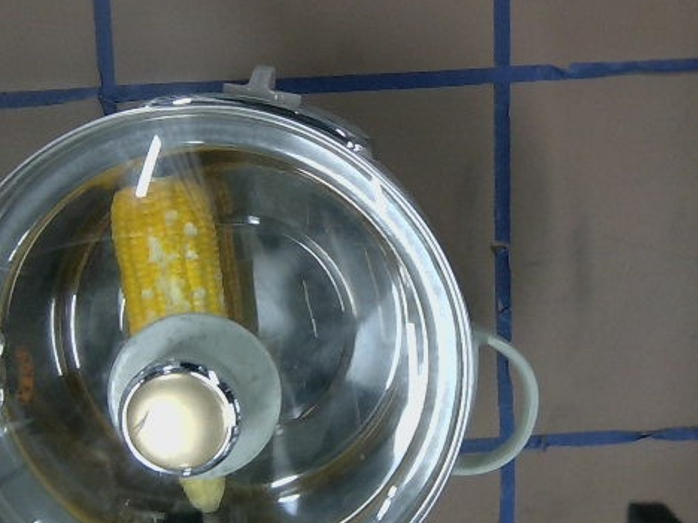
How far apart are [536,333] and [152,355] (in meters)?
0.264

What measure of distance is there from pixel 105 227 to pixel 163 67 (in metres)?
0.122

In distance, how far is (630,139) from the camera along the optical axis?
42.8cm

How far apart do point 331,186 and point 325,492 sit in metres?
0.166

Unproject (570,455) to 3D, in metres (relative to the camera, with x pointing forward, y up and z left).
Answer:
(0.455, -0.128, -0.146)

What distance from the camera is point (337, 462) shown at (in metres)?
0.381

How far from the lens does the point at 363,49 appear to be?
0.422 metres

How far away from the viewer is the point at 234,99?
307mm

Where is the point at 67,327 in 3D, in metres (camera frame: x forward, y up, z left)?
(0.367, -0.035, 0.148)

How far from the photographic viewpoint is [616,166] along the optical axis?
43.0 centimetres

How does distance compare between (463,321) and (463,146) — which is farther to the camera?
(463,146)

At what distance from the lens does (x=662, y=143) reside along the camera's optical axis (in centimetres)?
42.8

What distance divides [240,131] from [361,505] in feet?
0.617

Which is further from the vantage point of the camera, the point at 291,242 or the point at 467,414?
the point at 291,242

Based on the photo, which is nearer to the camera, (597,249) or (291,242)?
(291,242)

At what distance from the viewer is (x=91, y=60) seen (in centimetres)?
42.4

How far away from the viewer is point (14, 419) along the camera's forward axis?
0.331 m

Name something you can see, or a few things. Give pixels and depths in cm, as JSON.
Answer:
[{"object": "lid", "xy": [327, 346], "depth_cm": 40.2}]
